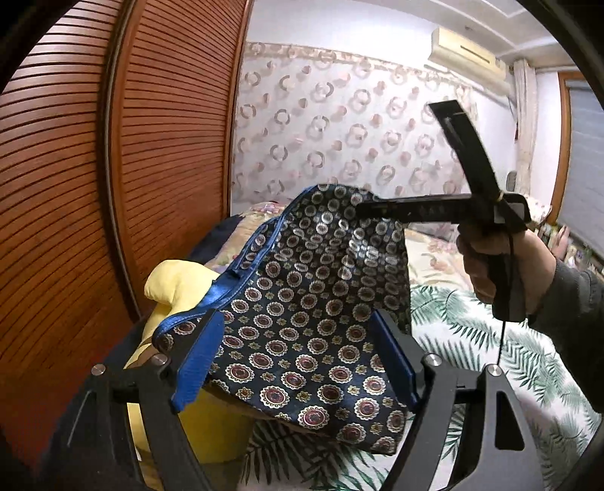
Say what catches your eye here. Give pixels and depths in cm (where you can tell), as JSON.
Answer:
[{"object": "navy medallion-print silky garment", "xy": [302, 321]}, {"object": "yellow plush pillow", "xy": [177, 280], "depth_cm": 37.2}]

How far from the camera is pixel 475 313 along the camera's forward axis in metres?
0.305

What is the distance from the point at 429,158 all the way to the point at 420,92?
60.7cm

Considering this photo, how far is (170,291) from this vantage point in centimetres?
35.4

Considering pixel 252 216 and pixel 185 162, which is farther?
pixel 252 216

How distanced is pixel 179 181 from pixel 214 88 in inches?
17.23

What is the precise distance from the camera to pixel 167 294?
0.349 m

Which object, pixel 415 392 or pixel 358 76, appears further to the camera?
pixel 358 76

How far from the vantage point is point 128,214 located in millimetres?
502

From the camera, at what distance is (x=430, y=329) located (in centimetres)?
27.3

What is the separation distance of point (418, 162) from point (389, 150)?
288 mm

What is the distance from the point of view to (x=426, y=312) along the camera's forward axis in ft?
1.001

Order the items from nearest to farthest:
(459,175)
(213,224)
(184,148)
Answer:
(184,148)
(213,224)
(459,175)

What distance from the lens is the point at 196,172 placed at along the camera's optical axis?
0.823 metres

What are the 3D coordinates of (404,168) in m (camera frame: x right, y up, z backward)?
(0.939, 0.739, -1.777)

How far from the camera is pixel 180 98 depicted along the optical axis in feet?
1.888

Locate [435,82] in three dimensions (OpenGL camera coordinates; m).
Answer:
(1.206, 1.489, -1.347)

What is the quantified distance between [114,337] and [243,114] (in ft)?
6.318
